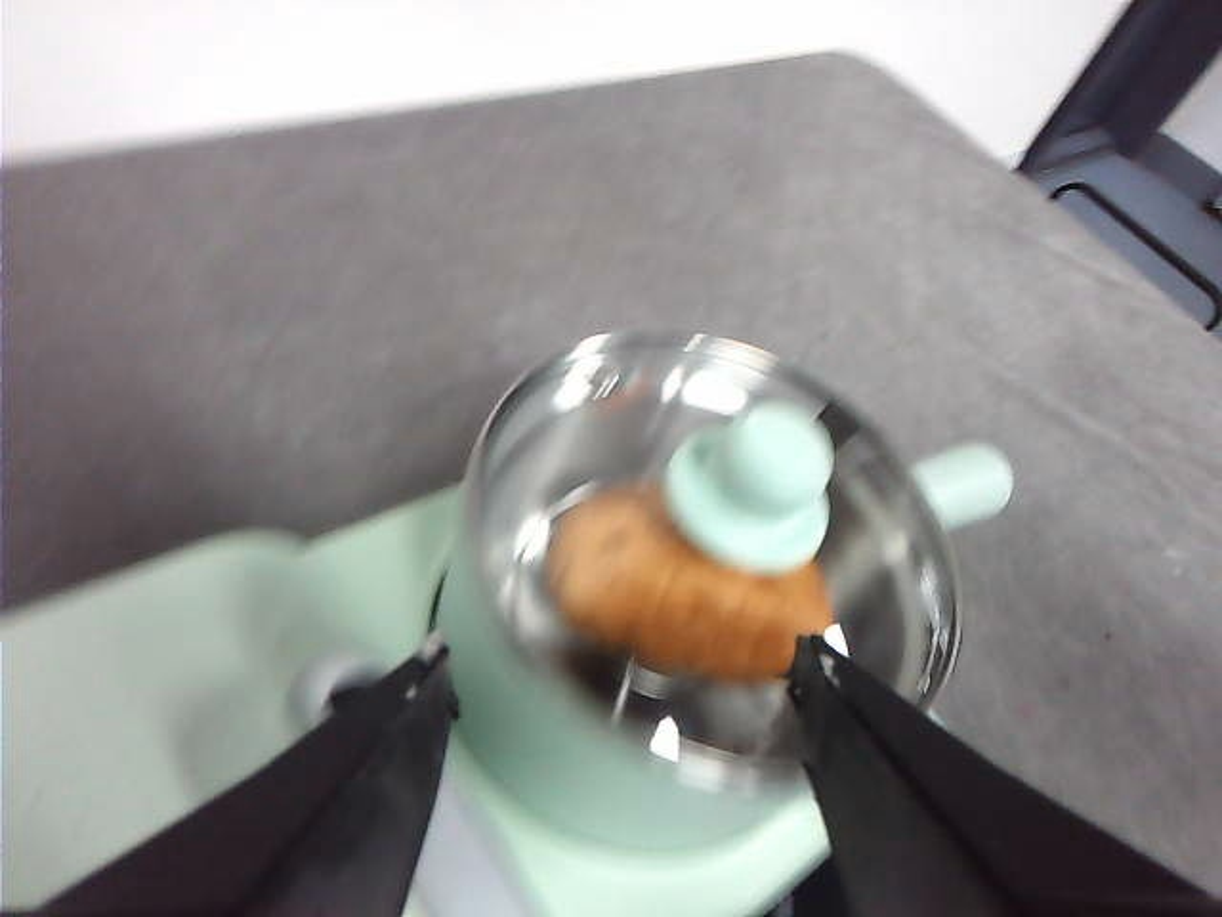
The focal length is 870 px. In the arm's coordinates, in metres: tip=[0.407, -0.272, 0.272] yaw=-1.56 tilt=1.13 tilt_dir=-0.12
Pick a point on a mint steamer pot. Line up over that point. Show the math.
Mint steamer pot: at (631, 755)
Where the gripper would land: (509, 909)
Error right in the image ≈ 0.026 m
Error up in the image ≈ 0.034 m
Image right, in the arm's axes = (cos(yaw), sin(yaw)) = (cos(-1.56), sin(-1.56)) = (0.011, -1.000)
Image up, in the arm's axes = (-sin(yaw), cos(yaw)) = (1.000, 0.011)
Move = error right · image right + error up · image up = 0.026 · (0.011, -1.000) + 0.034 · (1.000, 0.011) = (0.034, -0.026) m
Goal = tip + move = (0.407, -0.272) + (0.034, -0.026) = (0.441, -0.298) m
Length of the move = √(0.034² + (-0.026)²) = 0.043 m
Lined up already (within 0.02 m)? 0.043 ≥ 0.02, so no
